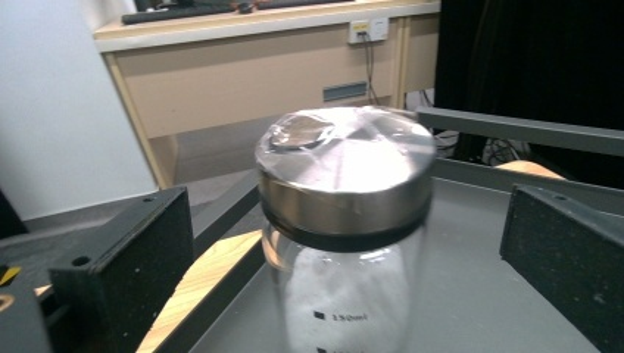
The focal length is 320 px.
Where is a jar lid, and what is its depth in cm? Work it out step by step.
Pixel: (345, 158)
Edge pixels: (259, 172), (429, 172)
Size in the image = 429 - 259 = 170 px
Physical size ~ 4.8 cm
Depth = focal length * physical size / size in the image = 320 * 4.8 / 170 = 9.0 cm
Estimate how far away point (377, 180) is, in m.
0.085
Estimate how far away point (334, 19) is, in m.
1.362
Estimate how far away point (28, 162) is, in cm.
127.5
